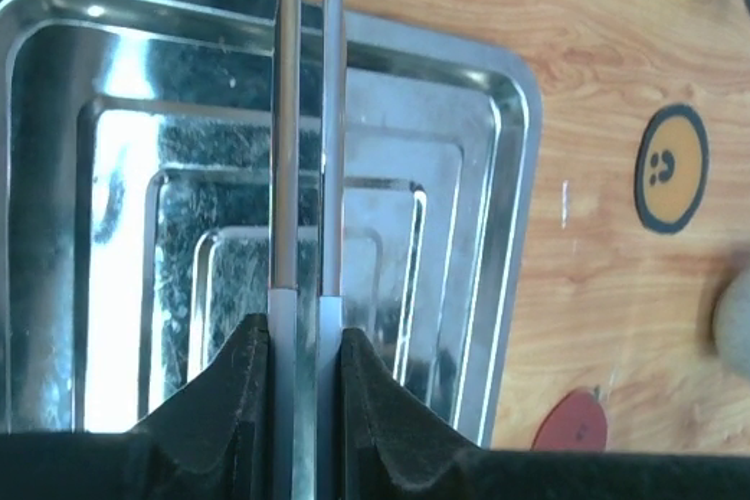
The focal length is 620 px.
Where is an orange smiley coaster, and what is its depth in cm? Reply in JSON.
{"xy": [674, 150], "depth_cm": 40.0}
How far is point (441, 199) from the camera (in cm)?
29.5
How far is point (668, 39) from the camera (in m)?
0.373
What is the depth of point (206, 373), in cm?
10.6
